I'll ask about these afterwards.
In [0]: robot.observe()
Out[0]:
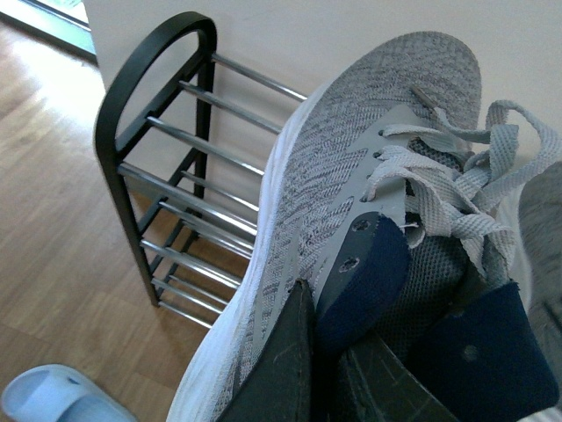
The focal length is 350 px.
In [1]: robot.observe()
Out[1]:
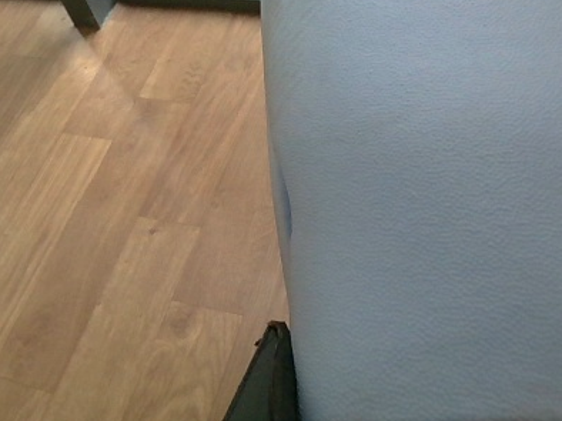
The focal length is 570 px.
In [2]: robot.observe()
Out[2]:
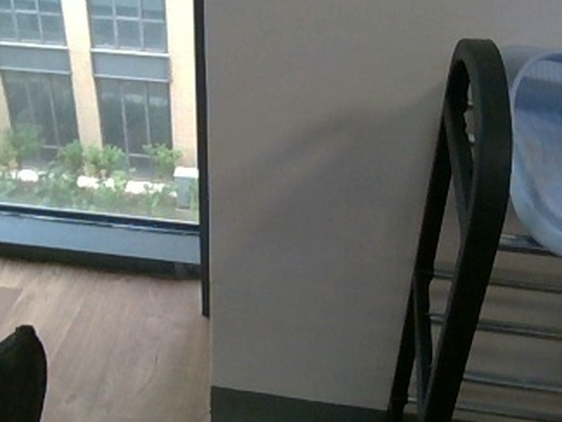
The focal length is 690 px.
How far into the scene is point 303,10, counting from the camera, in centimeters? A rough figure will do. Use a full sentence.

In camera coordinates, point 303,10 has a depth of 52 centimetres.

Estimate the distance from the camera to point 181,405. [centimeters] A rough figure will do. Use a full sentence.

The camera's distance to point 181,405 comes out to 89 centimetres.

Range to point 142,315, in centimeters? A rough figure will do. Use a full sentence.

Point 142,315 appears at a camera distance of 103 centimetres.

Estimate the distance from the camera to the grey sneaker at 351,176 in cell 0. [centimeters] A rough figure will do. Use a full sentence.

The grey sneaker at 351,176 in cell 0 appears at a camera distance of 12 centimetres.

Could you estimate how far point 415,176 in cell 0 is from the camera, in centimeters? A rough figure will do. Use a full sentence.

Point 415,176 in cell 0 is at a depth of 10 centimetres.

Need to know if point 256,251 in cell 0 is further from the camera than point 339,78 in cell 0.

No.

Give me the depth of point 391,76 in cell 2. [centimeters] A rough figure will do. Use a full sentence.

The range from the camera to point 391,76 in cell 2 is 54 centimetres.

